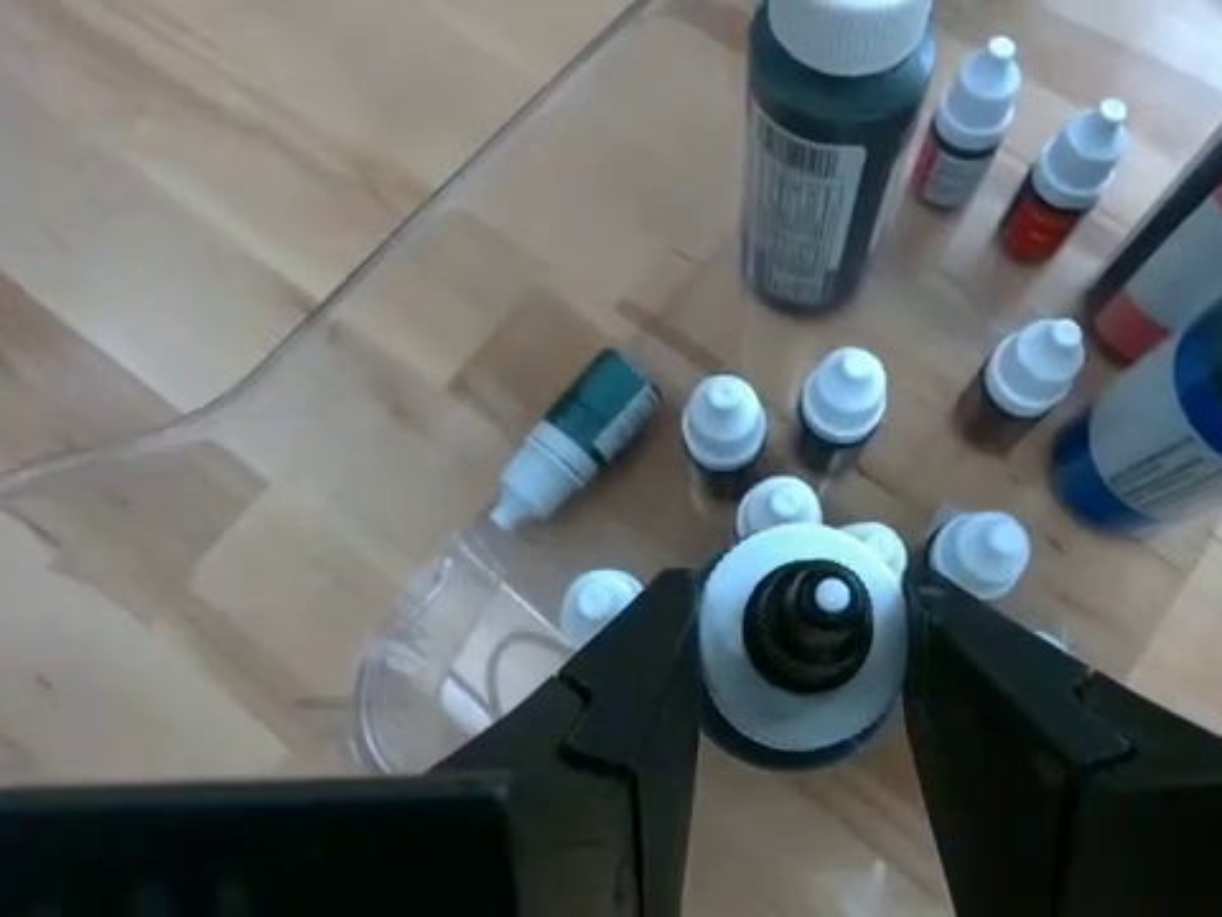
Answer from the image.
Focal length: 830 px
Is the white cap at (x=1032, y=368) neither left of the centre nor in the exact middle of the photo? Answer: yes
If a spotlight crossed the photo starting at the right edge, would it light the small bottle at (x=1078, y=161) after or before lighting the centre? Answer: before
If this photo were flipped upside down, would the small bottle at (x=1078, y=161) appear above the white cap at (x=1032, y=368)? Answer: no
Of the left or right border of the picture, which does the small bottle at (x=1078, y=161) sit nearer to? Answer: right
